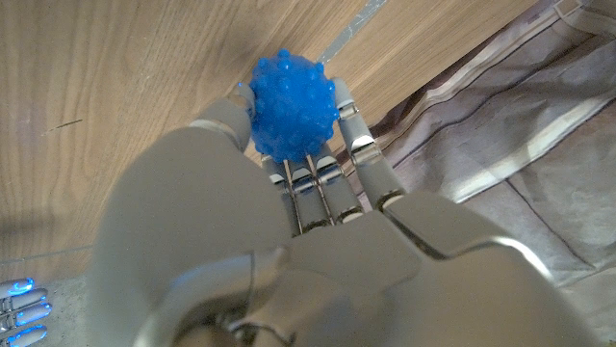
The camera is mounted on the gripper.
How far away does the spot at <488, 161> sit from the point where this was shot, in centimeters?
37 centimeters
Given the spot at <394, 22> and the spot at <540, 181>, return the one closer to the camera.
The spot at <394, 22>
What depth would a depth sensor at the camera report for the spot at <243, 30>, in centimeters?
19 centimeters
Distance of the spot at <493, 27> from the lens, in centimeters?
35 centimeters
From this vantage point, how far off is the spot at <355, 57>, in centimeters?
28 centimeters
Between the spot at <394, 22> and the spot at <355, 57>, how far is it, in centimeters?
5 centimeters
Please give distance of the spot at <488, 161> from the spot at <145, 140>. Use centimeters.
52 centimeters
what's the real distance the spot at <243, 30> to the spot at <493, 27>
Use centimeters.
41 centimeters
